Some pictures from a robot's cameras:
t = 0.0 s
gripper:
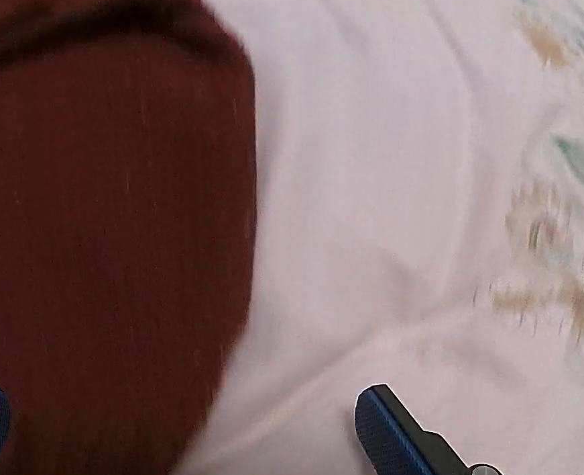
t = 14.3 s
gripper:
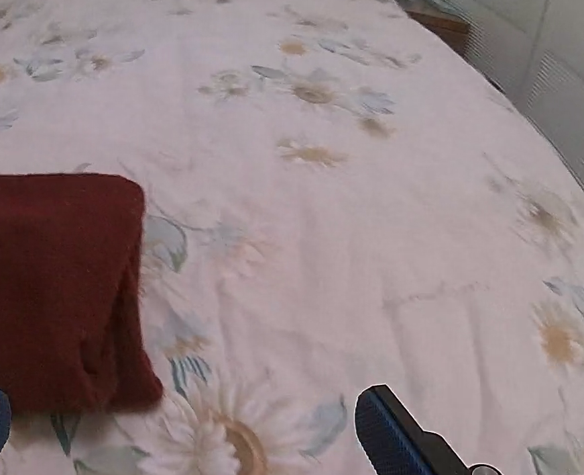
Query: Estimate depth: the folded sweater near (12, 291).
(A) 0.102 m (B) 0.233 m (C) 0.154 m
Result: B
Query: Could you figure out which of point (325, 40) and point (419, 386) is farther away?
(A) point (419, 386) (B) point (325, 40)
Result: B
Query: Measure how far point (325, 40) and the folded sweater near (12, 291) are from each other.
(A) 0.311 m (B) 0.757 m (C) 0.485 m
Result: B
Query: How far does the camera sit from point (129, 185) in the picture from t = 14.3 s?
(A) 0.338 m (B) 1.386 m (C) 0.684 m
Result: A
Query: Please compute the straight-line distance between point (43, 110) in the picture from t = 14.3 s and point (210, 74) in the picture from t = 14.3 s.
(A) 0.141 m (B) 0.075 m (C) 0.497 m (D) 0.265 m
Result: D
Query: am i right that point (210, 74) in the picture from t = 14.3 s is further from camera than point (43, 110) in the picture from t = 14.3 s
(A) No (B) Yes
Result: B
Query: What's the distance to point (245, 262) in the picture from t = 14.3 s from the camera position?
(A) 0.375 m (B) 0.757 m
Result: A
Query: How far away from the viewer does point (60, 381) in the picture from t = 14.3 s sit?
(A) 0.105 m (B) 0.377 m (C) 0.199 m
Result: C
